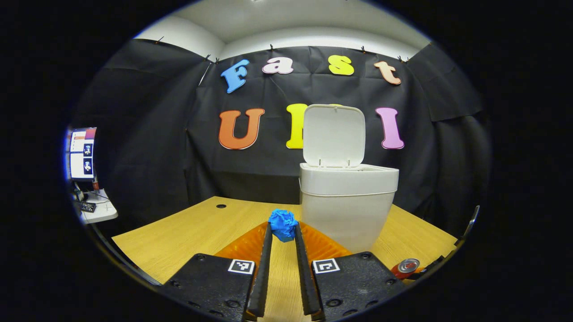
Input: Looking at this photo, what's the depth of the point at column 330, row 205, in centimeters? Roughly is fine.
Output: 19
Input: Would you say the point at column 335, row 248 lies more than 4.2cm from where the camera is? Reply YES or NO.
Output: YES
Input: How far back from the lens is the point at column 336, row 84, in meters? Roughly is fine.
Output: 0.69
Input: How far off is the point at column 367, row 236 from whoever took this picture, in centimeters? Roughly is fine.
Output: 20
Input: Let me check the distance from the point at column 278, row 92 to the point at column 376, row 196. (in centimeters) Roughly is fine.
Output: 79
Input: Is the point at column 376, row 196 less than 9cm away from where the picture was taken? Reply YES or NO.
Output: NO
